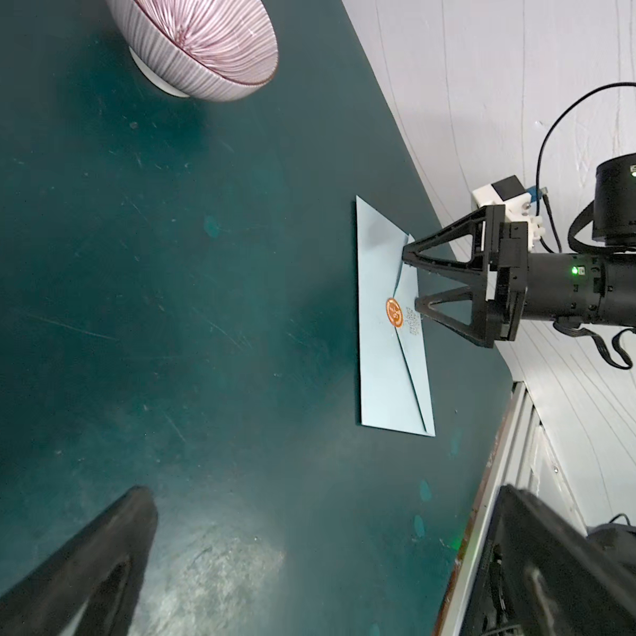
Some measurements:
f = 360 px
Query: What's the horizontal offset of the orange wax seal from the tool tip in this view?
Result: 6.7 centimetres right
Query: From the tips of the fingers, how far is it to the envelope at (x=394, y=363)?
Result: about 25.6 centimetres
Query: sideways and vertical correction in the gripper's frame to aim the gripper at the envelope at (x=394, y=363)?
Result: 6.2 centimetres right, 11.2 centimetres down
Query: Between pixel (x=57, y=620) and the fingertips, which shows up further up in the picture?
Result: the fingertips
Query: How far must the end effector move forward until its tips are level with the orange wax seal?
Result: about 26.5 centimetres
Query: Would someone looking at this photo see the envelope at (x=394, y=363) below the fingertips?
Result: no
